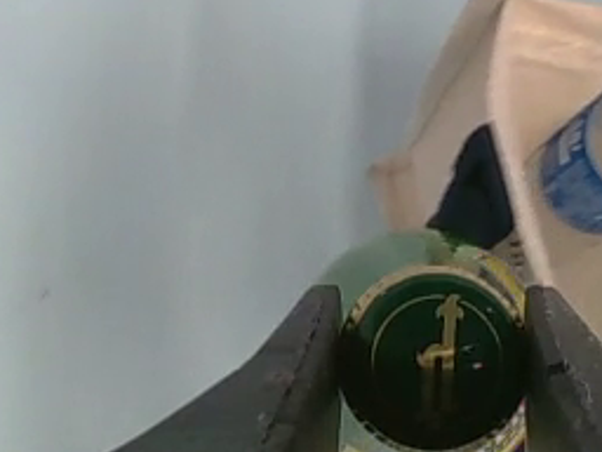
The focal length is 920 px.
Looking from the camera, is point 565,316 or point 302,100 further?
point 302,100

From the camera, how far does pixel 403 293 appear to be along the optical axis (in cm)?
12.9

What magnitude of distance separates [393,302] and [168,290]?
436mm

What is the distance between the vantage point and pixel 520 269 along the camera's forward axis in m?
0.319

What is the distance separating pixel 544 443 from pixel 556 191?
39.2cm

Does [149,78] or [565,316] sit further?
[149,78]

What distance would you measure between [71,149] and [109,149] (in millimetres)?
21

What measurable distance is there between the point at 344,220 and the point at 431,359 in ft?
1.453

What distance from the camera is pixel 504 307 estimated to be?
0.129 m

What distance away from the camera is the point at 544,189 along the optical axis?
478 millimetres

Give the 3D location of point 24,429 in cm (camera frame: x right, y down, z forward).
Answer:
(-14.8, 11.1, 53.5)

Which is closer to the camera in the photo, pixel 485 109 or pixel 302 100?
pixel 485 109

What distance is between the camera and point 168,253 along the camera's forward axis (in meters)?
0.559

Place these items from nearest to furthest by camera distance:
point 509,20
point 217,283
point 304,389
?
point 304,389
point 509,20
point 217,283

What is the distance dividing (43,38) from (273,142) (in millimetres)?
152

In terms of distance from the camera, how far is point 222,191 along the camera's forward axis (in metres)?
0.569

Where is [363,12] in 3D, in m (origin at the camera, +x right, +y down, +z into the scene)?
(0.041, -0.140, 0.600)

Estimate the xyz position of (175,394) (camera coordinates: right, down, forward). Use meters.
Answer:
(-0.069, 0.095, 0.543)

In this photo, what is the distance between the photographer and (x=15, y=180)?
0.564 meters

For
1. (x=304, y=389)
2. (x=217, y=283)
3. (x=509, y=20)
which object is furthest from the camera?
(x=217, y=283)

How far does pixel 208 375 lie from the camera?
1.792ft

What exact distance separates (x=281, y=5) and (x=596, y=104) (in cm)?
24.8

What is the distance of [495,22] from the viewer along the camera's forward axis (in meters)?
0.334
